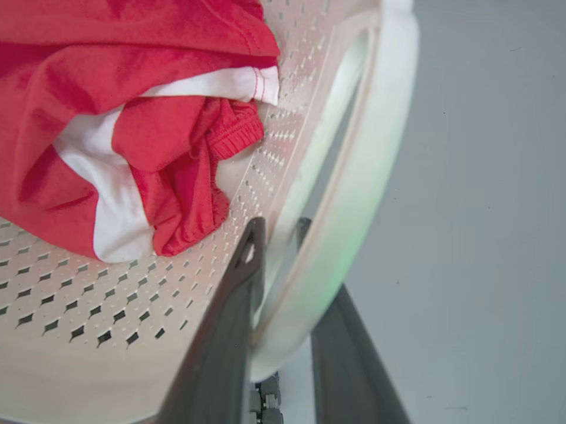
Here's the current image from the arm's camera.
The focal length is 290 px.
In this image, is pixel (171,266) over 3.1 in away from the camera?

Yes.

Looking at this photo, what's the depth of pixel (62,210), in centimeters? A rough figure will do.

15 cm.

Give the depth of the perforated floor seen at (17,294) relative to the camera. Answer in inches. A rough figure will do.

6 in.

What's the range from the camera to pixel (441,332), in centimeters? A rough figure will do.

43 cm.

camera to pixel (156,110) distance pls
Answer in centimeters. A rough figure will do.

16 cm.

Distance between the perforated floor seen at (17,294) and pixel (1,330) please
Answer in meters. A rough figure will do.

0.02 m.

